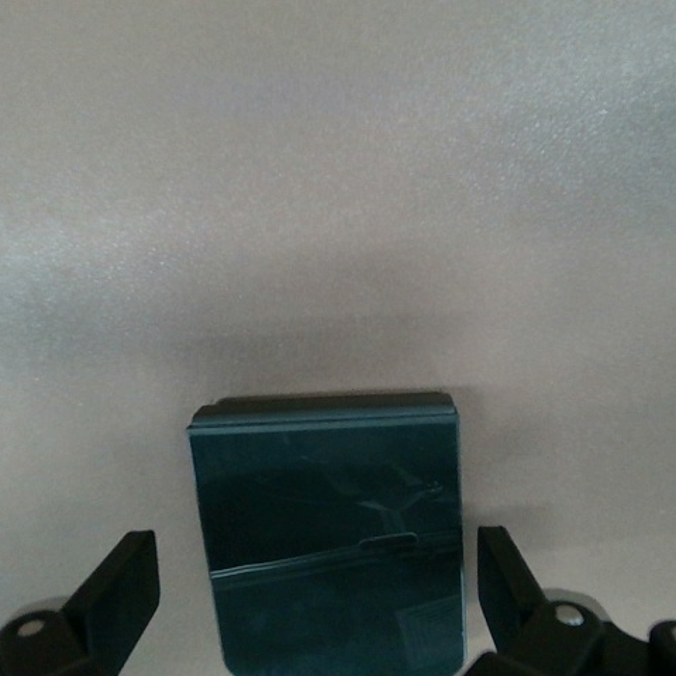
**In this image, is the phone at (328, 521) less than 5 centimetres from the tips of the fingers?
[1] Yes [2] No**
[1] Yes

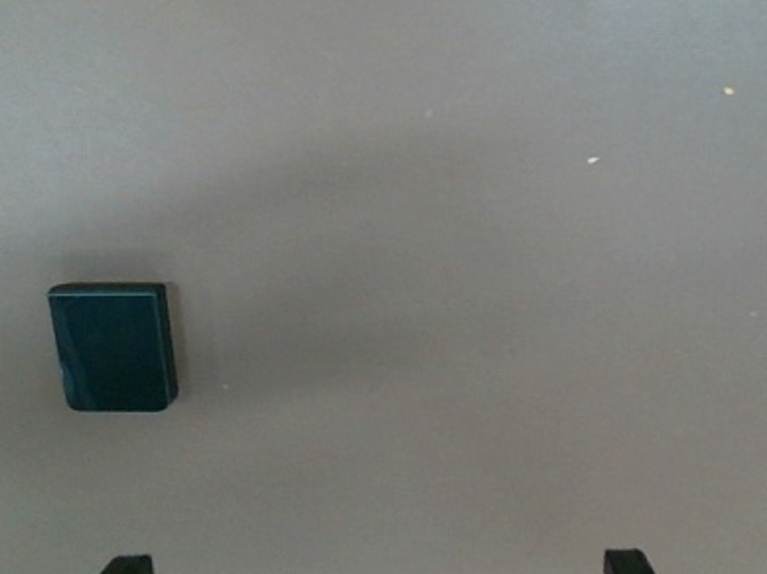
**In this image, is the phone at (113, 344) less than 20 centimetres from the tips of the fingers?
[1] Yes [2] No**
[2] No

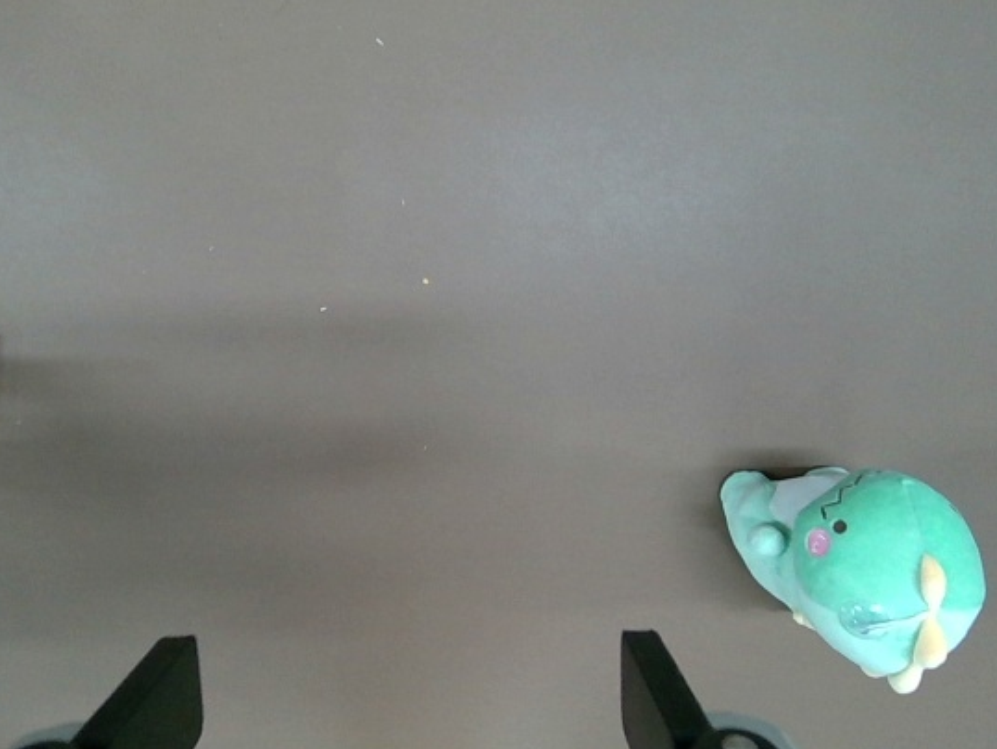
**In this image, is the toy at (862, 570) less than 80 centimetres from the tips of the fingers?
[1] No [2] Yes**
[2] Yes

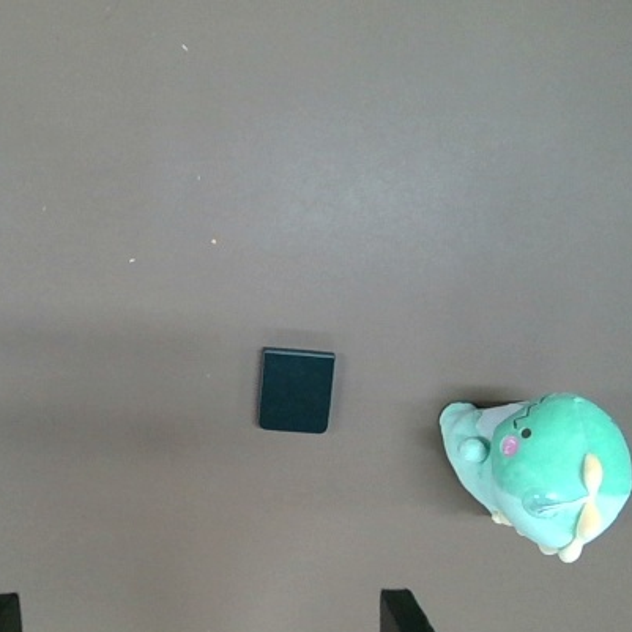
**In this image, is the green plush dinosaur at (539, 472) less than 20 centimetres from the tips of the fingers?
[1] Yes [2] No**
[2] No

